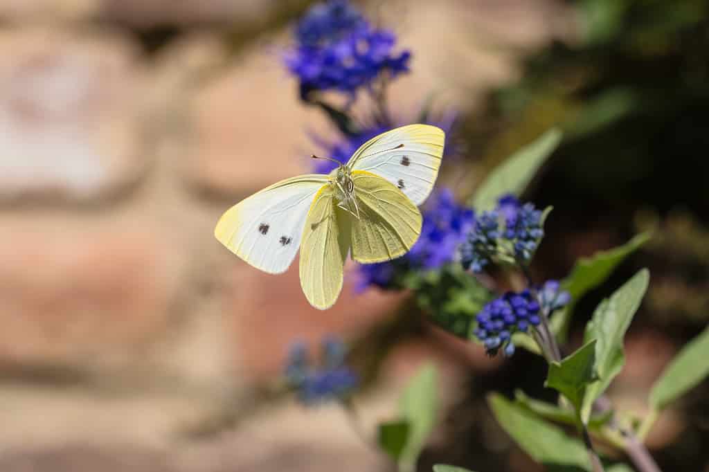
How far do you reckon the blue flower cluster seen at (430, 241) is from the green leaf seen at (613, 333)?
Options: 7.9 cm | 12.8 cm | 4.9 cm | 20.7 cm
Answer:
4.9 cm
If I'm looking through this camera, how far away is the butterfly seen at (340, 213)?
Options: 28.3 cm | 13.4 cm
Answer:
28.3 cm
Tell me how long the blue flower cluster seen at (430, 241) is, end to end.
Options: 6.5 cm | 13.1 cm | 3.2 cm
Answer:
3.2 cm
Depth reading at the green leaf seen at (613, 333)?
Options: 12.9 cm | 27.7 cm | 126.9 cm | 59.3 cm
Answer:
27.7 cm
